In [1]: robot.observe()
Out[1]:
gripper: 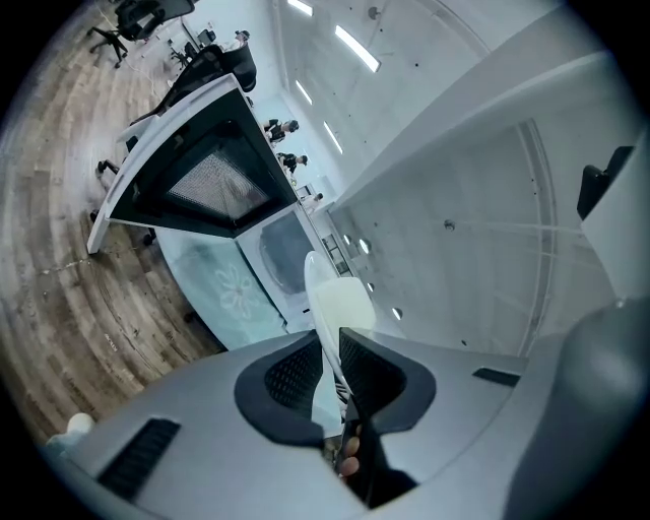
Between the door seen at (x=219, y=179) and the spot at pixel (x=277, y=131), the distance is 100.2 in.
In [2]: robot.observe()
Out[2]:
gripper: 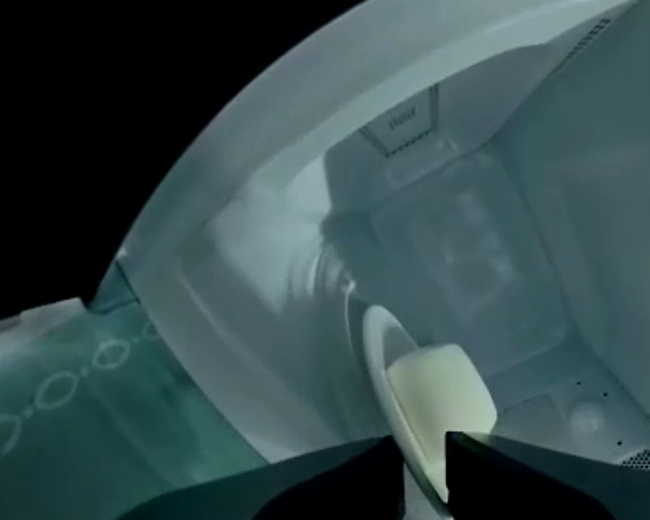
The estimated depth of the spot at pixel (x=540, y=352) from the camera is 10.6 in.
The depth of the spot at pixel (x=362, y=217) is 11.8 in.
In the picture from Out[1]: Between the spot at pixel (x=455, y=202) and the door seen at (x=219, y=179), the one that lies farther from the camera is the spot at pixel (x=455, y=202).
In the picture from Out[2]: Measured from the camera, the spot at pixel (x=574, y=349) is 9.1 in away.
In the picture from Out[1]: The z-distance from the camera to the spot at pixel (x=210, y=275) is 11.6 in.
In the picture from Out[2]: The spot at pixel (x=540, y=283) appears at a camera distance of 10.5 in.
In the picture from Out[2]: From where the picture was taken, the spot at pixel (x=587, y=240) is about 6.9 in away.
